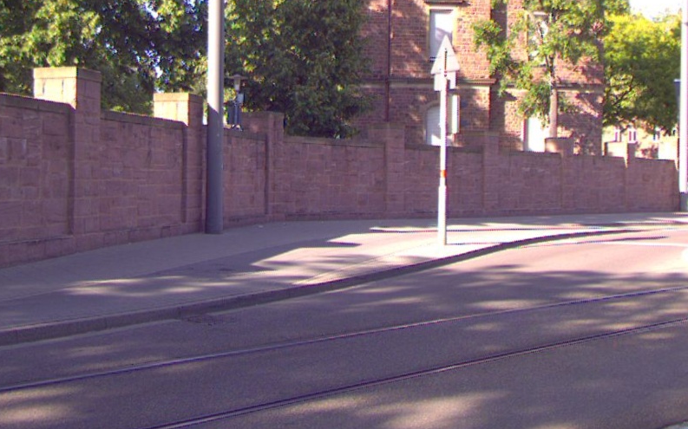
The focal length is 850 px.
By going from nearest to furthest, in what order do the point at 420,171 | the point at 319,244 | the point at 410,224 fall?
1. the point at 319,244
2. the point at 410,224
3. the point at 420,171

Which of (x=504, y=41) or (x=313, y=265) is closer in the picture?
(x=313, y=265)

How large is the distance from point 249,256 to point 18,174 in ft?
11.8

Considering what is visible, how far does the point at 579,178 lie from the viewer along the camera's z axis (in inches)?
1310

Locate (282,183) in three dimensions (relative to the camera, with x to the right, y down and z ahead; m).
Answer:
(-1.59, -0.77, 21.86)

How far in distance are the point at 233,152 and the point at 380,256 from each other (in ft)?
21.5

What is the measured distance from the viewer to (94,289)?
359 inches

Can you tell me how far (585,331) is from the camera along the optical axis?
8.72 metres

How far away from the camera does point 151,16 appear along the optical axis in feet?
114

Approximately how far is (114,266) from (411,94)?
34.3m

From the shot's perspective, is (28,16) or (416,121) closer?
(28,16)

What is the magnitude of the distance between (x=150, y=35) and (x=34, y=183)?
940 inches

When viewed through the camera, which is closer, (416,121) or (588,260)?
(588,260)

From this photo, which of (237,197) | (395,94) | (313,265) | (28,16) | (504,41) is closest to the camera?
(313,265)

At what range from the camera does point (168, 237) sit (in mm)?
14506

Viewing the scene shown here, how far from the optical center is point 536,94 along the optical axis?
1650 inches

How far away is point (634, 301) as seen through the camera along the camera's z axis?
10789mm

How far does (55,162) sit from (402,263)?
5595mm

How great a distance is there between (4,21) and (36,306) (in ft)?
86.3

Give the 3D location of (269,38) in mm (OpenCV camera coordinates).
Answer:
(-2283, -5179, 25875)

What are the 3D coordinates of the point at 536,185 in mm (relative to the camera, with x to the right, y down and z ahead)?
(6610, -1014, 31082)

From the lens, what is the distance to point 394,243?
15.8 metres

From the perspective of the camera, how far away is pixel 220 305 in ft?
31.1
